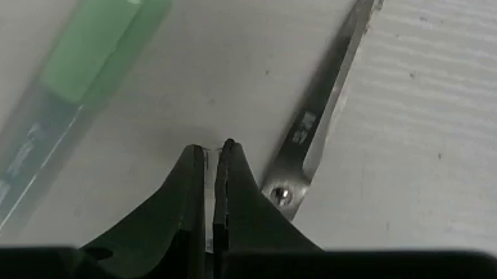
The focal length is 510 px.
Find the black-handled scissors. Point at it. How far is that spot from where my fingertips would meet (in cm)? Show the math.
Where the fingertips would meet: pixel (217, 155), depth ≈ 14.9 cm
Black-handled scissors: pixel (325, 100), depth ≈ 15.7 cm
Forward = object depth - fingertip depth = 15.7 - 14.9 = 0.8 cm
Right of the fingertips ≈ 3.3 cm
Down from the fingertips ≈ -1.6 cm
Distance = √(forward² + right² + down²) = √(0.8² + 3.3² + (-1.6)²) = 3.8 cm
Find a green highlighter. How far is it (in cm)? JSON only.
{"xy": [72, 80], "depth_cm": 15.1}
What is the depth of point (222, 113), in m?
0.163
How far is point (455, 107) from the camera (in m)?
0.154
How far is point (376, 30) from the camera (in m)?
0.151
